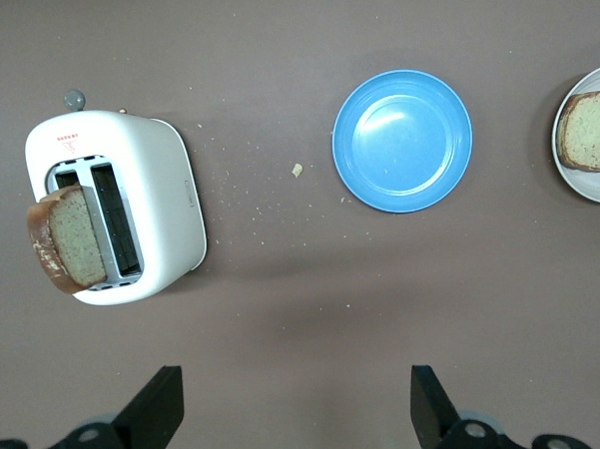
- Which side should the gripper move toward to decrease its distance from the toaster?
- left
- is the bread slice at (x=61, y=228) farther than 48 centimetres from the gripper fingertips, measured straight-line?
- no
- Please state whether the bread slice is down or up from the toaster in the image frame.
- down
